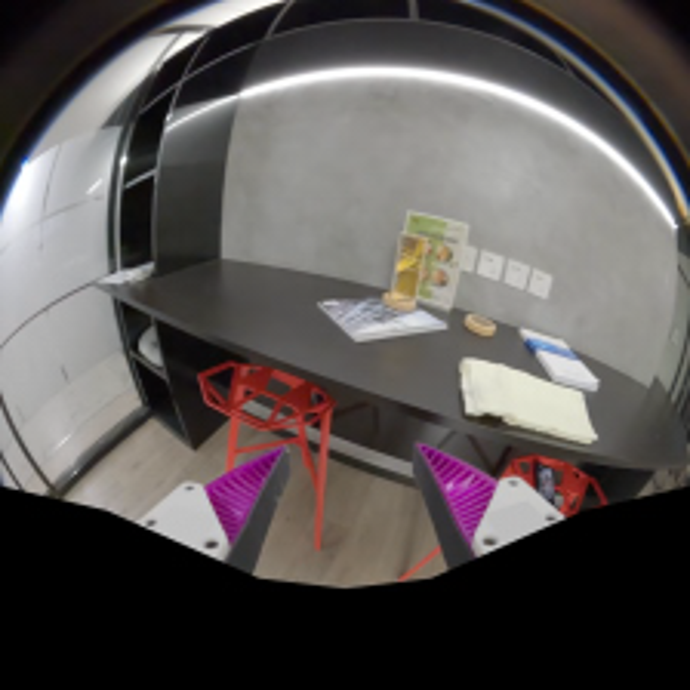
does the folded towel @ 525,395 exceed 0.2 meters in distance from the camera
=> yes
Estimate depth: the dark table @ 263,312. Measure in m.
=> 0.690 meters from the camera.
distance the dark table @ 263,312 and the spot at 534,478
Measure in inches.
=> Looks like 37.3 inches.
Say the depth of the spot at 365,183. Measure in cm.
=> That's 85.3 centimeters.
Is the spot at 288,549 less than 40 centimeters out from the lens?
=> no
